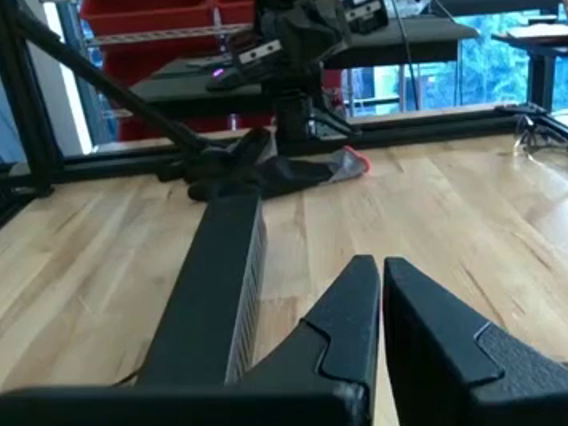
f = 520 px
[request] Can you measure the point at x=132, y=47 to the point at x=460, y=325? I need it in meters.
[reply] Roughly 2.767 m.
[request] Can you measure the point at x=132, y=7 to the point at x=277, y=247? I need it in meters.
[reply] Roughly 2.508 m.
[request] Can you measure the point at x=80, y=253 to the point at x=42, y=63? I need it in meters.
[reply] Roughly 0.380 m.
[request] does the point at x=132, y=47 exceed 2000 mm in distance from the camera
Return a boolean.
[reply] true
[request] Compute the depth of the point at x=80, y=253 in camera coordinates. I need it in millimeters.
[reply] 558 mm.
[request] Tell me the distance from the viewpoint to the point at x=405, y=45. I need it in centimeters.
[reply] The camera is 107.5 cm from the point at x=405, y=45.
